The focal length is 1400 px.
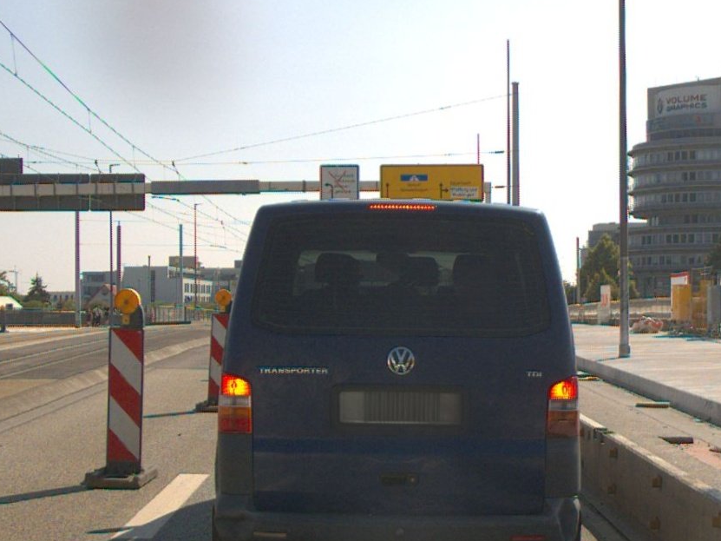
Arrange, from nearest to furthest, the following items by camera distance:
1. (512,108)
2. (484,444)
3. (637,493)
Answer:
1. (484,444)
2. (637,493)
3. (512,108)

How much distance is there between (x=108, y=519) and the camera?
30.9 ft

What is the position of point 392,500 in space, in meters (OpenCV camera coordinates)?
(0.15, 1.03, 6.57)

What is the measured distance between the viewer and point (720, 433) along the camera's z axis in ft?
54.0

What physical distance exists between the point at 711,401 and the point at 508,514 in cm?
1273

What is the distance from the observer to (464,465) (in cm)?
660

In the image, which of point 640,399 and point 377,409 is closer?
point 377,409

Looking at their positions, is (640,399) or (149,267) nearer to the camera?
(149,267)

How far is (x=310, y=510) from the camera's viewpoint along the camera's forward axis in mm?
6617

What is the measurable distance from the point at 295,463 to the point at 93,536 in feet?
8.71

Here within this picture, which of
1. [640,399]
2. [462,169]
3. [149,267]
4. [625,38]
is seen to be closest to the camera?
[149,267]

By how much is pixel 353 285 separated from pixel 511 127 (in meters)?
51.6

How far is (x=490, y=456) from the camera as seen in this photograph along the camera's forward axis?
6.62m

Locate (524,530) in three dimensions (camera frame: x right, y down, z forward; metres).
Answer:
(0.78, 1.17, 6.58)

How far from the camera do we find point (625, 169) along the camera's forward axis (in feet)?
98.7

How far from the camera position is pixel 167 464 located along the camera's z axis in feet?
38.4

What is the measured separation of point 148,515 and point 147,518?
62mm

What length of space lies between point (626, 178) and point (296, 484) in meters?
24.4

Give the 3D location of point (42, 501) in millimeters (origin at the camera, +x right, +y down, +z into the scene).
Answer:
(-2289, 1590, 10171)

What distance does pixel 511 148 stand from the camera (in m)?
57.5

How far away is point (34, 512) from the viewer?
9714 mm

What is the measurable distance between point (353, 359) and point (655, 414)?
1308cm

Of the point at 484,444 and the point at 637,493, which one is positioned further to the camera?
the point at 637,493
